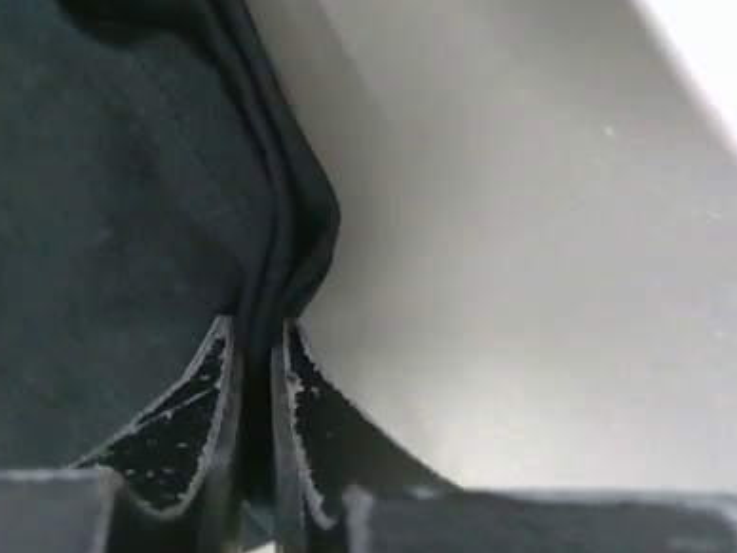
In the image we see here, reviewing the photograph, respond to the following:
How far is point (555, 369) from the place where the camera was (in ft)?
0.484

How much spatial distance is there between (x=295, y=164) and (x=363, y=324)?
0.035 meters

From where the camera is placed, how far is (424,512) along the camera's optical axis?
0.034 metres

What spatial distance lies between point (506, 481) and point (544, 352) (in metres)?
0.030

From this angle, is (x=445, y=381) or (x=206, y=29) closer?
(x=206, y=29)

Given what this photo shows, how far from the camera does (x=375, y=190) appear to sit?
13.8 cm

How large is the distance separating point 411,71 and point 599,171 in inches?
1.44

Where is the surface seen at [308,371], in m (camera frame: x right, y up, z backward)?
(-0.009, -0.014, -0.112)

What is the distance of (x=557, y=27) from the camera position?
124mm

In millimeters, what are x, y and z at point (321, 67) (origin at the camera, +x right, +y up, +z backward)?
(-8, 37, -129)

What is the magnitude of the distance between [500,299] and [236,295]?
50 mm

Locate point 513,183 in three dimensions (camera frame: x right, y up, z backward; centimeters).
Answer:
(2.5, 1.7, -13.4)

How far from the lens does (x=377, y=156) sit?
13.5 centimetres

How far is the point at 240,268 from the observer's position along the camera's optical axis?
14.3cm

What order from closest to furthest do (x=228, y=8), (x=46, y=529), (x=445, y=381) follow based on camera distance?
(x=46, y=529), (x=228, y=8), (x=445, y=381)

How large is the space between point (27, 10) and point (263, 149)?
0.051m

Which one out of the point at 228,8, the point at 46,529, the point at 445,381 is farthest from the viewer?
the point at 445,381

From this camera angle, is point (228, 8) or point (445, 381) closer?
point (228, 8)

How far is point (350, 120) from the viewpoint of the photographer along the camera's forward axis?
5.23 inches

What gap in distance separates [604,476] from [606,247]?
4.8cm

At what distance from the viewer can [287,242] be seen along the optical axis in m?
0.136

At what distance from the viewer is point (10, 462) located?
166mm

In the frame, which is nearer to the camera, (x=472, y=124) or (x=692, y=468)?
(x=472, y=124)
